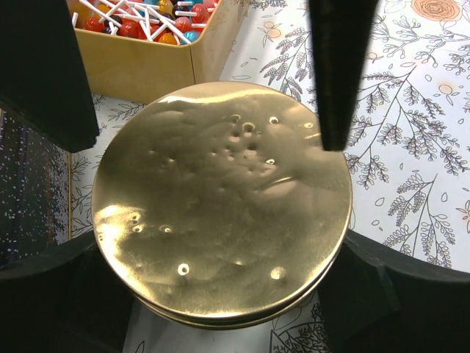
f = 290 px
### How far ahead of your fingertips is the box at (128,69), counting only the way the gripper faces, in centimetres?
Approx. 7.4 centimetres

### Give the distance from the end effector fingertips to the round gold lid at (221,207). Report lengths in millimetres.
Approx. 64 millimetres

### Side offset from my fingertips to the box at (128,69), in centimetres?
Left 5.8 centimetres

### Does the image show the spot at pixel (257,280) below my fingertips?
Yes

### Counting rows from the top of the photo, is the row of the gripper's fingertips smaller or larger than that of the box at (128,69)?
Larger

